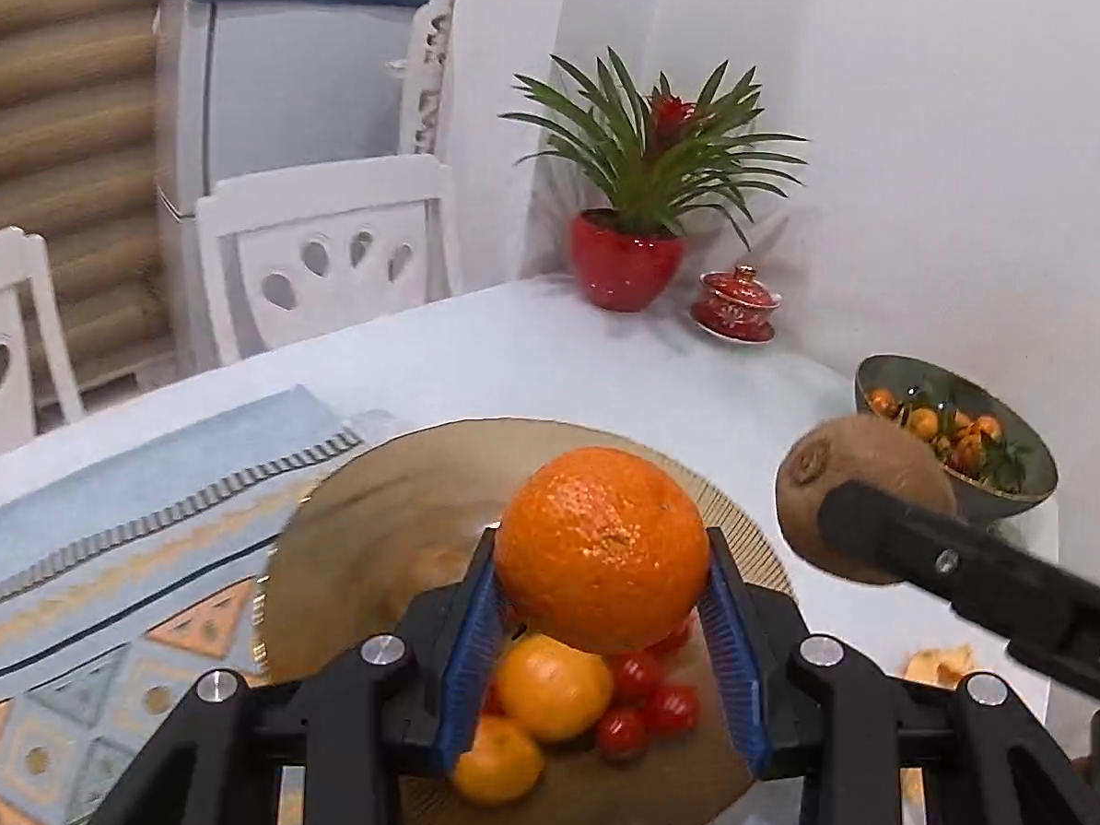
right or left: to end up in the horizontal centre of the frame, which way does the kiwi near 873,450 move?
left
Is the orange near 602,542 to the left or right of the bowl near 980,504 in the image?
left
is the bowl near 980,504 closer to the camera than the orange near 602,542 or farther? one word please
farther
The kiwi near 873,450 is staying where it is; to get the bowl near 980,504 there, must it go farther from the camera or closer to it?
closer
Looking at this image, is the orange near 602,542 too wide for a gripper whose fingers open to 2 in?
no
